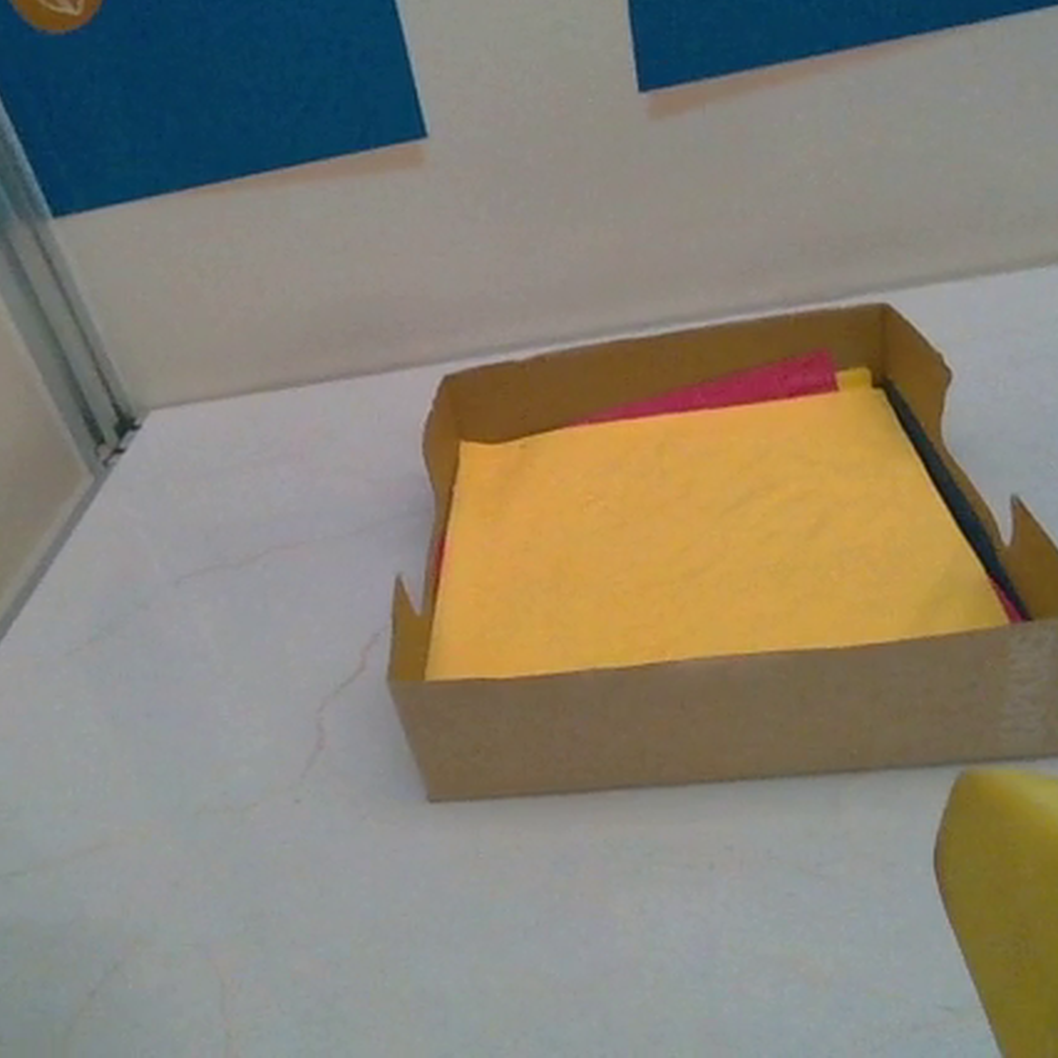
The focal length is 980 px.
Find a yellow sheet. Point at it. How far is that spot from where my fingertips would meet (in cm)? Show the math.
Where the fingertips would meet: at (447, 824), depth ≈ 9.4 cm
Yellow sheet: at (786, 522), depth ≈ 39.3 cm
Forward = object depth − fingertip depth = 39.3 − 9.4 = 29.9 cm
Right of the fingertips ≈ 14.1 cm
Down from the fingertips ≈ -1.0 cm
Straight-line distance = √(forward² + right² + down²) = √(29.9² + 14.1² + (-1.0)²) = 33.1 cm
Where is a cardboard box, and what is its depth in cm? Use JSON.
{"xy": [972, 696], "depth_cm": 28.0}
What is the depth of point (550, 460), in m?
0.46
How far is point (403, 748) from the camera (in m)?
0.36
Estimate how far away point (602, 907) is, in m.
0.29
